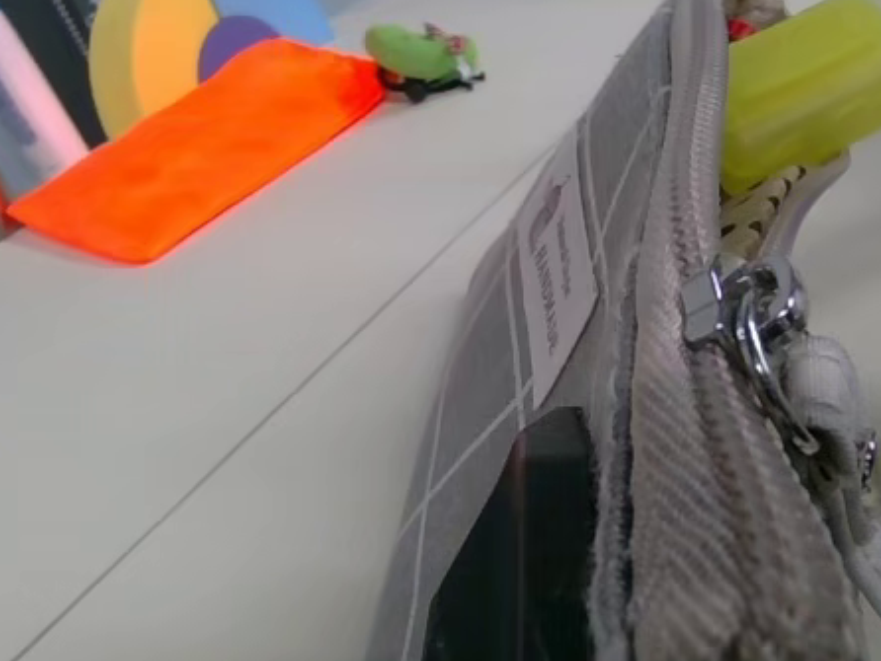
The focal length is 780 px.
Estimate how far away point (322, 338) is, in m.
0.273
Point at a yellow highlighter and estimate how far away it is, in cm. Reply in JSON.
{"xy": [864, 58], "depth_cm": 13.1}
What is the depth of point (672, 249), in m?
0.080
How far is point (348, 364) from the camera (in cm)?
25.6
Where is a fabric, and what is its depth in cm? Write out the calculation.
Location: (283, 97)
Edges: (65, 243), (349, 56)
Size in pixels = sqrt((349 - 65)^2 + (243 - 56)^2) = 340 px
Physical size: about 19.8 cm
Distance = focal length * physical size / size in pixels = 780 * 19.8 / 340 = 45.4 cm
